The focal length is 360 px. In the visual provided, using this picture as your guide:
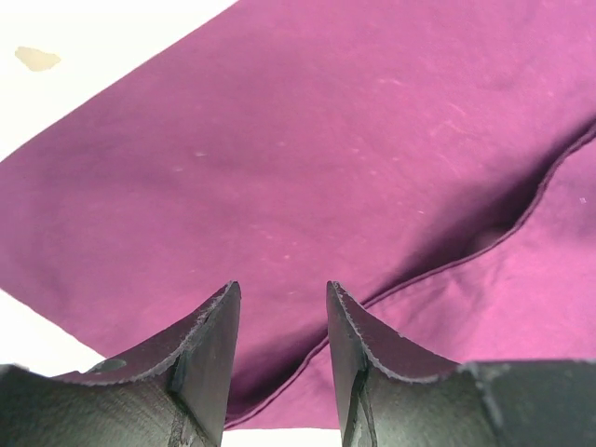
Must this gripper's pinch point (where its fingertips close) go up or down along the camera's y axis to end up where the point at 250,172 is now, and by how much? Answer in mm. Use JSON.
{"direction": "up", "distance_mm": 54}

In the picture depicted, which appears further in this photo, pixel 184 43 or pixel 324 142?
pixel 324 142

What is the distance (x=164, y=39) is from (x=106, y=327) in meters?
0.162

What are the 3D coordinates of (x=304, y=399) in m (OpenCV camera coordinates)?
(0.001, 0.126, 0.262)

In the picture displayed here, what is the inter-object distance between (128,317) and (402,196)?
18.3cm

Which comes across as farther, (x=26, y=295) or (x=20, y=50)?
(x=26, y=295)

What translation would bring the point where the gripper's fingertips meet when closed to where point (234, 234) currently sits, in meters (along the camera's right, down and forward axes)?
(-0.032, -0.020, 0.062)

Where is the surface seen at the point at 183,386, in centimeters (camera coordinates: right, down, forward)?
(-2.4, 3.1, 7.1)

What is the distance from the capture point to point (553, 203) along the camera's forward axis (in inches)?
9.22

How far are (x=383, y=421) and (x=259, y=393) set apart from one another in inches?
9.18

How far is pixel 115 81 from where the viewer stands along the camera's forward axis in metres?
0.164

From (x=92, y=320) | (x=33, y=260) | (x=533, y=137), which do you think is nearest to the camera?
(x=33, y=260)

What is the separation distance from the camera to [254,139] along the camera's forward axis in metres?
0.192

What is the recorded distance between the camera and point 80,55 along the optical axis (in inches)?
6.17

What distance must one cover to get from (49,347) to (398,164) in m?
0.232

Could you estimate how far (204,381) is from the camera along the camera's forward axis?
0.087 meters

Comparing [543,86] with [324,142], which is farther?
[543,86]

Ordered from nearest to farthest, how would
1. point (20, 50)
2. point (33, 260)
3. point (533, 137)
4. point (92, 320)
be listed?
1. point (20, 50)
2. point (33, 260)
3. point (92, 320)
4. point (533, 137)

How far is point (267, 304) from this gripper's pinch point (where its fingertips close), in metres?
0.095

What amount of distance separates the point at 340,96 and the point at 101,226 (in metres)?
0.144

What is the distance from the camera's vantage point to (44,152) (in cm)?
16.8

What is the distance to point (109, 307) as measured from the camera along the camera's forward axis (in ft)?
0.683

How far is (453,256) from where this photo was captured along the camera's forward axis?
0.265 metres

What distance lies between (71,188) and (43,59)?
2.29 inches

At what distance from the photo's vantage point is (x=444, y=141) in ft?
0.732

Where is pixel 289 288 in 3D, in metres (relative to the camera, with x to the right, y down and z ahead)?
(-0.010, 0.040, 0.237)

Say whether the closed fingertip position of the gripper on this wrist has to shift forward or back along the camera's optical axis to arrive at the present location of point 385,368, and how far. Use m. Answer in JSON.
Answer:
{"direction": "back", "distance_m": 0.082}
